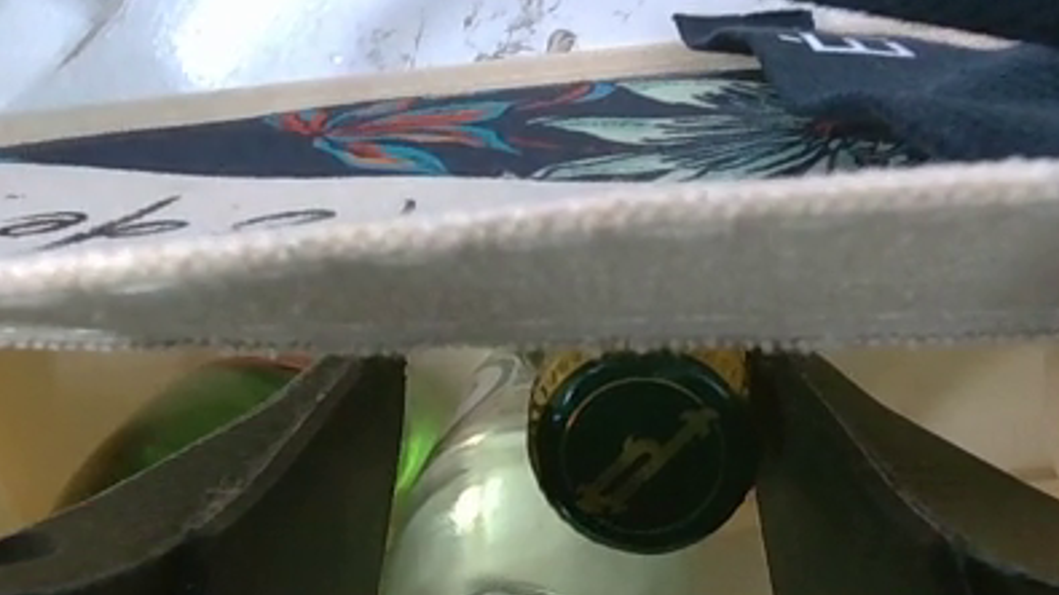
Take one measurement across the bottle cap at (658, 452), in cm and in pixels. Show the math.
Actual size: about 2.6 cm
Opposite edges: (532, 455), (760, 451)
Apparent size = sqrt((760 - 532)^2 + (455 - 451)^2) = 228 px
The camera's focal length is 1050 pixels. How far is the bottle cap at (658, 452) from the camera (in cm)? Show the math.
Depth = focal length * actual size / apparent size = 1050 * 2.6 / 228 = 12.0 cm
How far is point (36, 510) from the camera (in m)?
0.307
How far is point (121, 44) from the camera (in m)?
0.305
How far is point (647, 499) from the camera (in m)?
0.120
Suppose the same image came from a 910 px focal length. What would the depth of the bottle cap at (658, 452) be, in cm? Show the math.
Depth = focal length * actual size / apparent size = 910 * 2.6 / 228 = 10.4 cm
